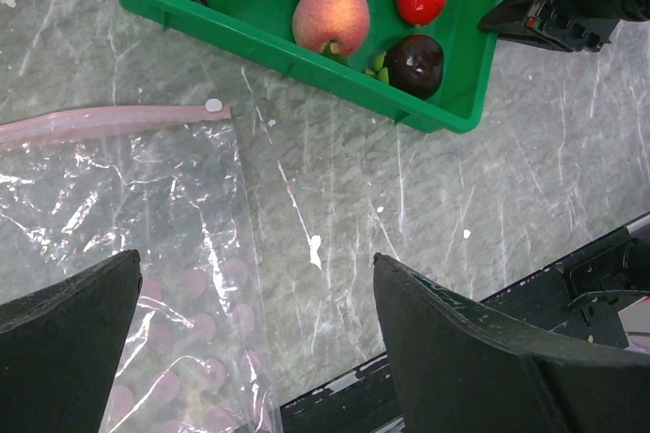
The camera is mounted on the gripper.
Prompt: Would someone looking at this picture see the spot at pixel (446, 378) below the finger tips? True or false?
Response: true

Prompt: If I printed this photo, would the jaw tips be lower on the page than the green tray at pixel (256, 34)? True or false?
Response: true

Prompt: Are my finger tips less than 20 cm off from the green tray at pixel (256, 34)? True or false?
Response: false

